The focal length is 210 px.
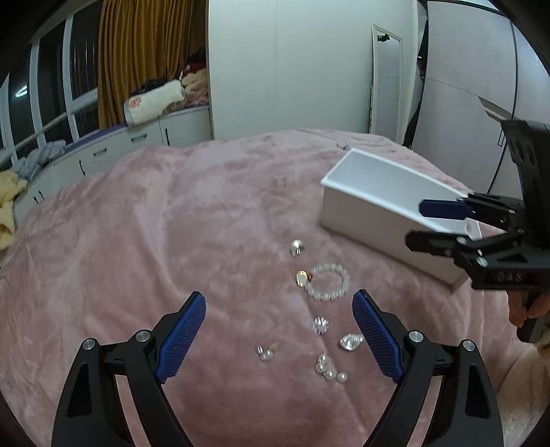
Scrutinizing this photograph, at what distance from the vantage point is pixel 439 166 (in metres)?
1.367

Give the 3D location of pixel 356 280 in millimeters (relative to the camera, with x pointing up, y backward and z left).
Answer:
(-62, -286, -115)

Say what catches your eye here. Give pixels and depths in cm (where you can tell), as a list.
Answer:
- white bead bracelet (329,282)
- crystal drop (351,341): 21.5 cm
- star brooch (320,325): 23.5 cm
- white box (377,220): 29.4 cm

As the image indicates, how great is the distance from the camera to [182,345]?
0.078 meters

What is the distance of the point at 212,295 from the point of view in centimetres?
23.8

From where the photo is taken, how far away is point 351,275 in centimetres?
29.1

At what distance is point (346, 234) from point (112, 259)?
37.7cm

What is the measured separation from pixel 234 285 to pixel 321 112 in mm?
1431

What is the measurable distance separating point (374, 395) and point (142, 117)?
1674mm

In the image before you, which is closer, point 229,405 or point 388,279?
point 229,405

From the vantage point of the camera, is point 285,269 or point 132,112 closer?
point 285,269

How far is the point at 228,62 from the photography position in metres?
0.835

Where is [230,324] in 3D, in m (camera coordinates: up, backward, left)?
(-0.096, -0.216, 0.052)

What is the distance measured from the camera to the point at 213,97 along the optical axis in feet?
3.128

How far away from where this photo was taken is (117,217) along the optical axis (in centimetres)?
28.8

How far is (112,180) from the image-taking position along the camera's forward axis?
38.7cm

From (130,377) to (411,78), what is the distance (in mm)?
2291
